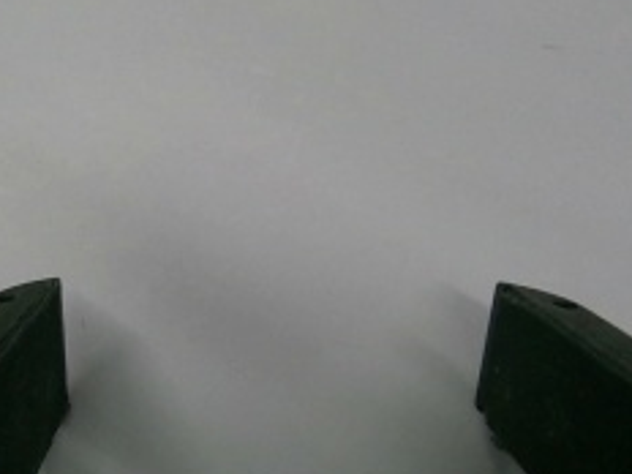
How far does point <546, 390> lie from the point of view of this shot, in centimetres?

7.9 centimetres

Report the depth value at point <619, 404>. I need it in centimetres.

6.7 centimetres

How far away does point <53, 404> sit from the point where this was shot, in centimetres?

8.3 centimetres

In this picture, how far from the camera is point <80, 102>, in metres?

0.132 metres

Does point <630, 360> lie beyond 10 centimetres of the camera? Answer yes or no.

no

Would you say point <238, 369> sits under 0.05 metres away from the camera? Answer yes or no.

no

